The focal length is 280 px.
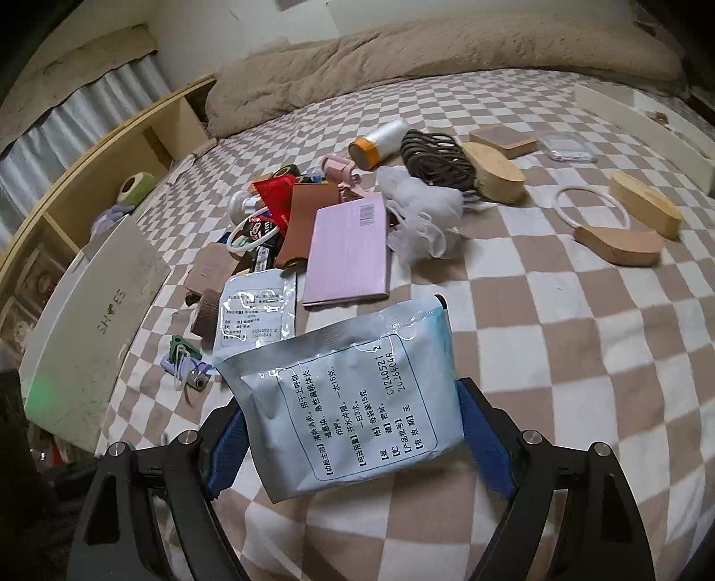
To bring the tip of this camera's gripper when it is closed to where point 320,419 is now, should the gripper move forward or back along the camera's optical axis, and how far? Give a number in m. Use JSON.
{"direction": "back", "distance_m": 0.036}

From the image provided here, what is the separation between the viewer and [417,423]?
0.09 meters

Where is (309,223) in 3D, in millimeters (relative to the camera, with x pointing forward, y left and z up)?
(237, 46, 75)

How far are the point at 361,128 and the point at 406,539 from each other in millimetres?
537

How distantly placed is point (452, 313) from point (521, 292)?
0.05 metres

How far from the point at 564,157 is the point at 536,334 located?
0.808 feet

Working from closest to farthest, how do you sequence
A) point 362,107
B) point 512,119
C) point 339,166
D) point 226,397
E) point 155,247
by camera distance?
point 226,397 < point 339,166 < point 512,119 < point 155,247 < point 362,107

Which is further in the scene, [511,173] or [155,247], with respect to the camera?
[155,247]

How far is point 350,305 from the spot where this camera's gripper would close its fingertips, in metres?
0.07

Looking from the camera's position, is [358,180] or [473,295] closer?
[473,295]

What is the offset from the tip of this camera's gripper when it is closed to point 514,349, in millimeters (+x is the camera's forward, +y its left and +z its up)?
(3, -83, 14)

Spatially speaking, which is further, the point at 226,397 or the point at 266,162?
the point at 266,162

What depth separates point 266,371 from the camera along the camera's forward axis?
3.61 inches

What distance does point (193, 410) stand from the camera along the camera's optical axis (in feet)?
0.59

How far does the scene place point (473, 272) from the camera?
6.75 inches

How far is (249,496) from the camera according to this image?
125mm

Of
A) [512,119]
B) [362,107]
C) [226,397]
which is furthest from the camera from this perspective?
[362,107]

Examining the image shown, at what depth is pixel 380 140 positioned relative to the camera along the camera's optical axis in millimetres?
291

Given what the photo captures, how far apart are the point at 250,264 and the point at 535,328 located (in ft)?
0.84

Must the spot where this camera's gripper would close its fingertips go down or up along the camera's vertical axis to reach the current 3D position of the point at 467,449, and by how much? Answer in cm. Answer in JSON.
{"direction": "down", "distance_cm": 3.1}

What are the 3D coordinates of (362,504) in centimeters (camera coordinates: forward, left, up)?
(11.0, -0.1, -9.6)

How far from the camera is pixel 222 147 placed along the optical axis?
28.76 inches

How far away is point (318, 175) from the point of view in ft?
1.07

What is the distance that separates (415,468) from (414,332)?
0.228 feet

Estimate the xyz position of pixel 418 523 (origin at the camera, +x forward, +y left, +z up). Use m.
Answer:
(0.096, -0.027, -0.098)

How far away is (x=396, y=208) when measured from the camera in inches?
7.16

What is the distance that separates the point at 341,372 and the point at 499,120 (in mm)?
434
